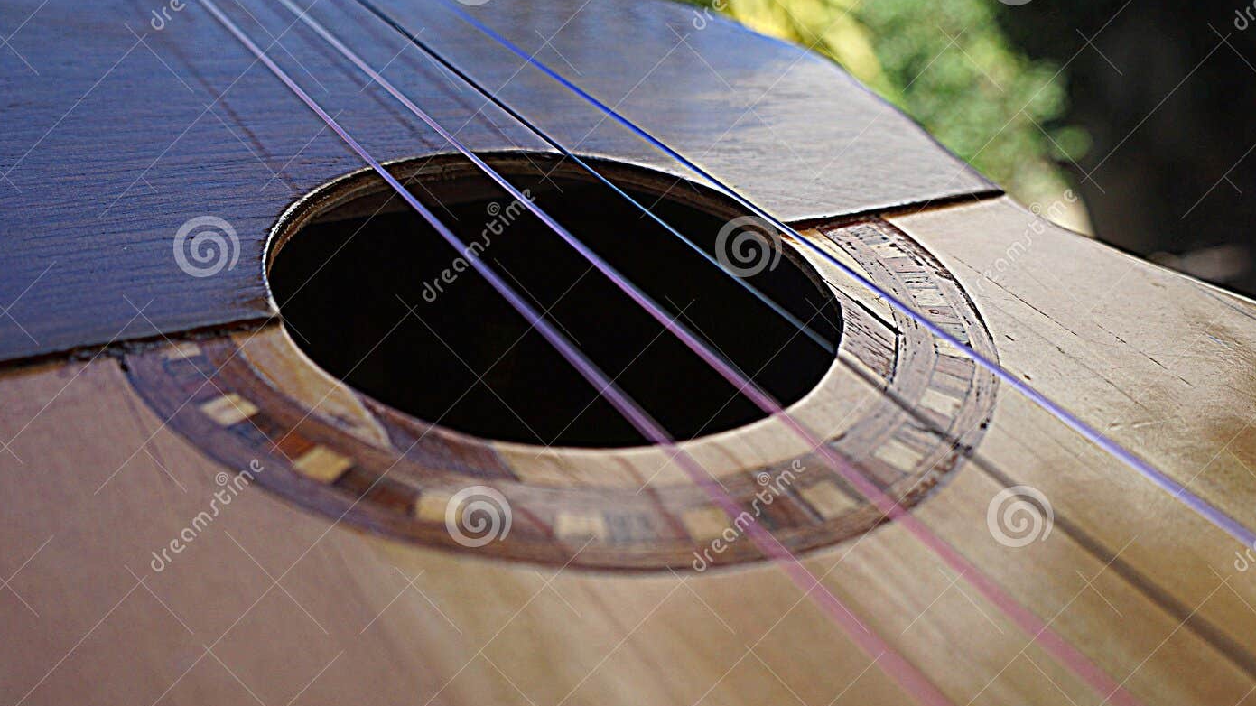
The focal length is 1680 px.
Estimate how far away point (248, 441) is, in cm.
17.1
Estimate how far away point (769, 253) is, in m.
0.229
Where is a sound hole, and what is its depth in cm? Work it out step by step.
Location: (495, 353)
Endpoints: (269, 279), (837, 327)
Size in the image = √((837 − 269)² + (327 − 279)²) = 570 px
Physical size ≈ 8.3 cm
Distance = focal length × physical size / size in the image = 1680 × 8.3 / 570 = 24.5 cm
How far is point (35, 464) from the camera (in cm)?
16.5
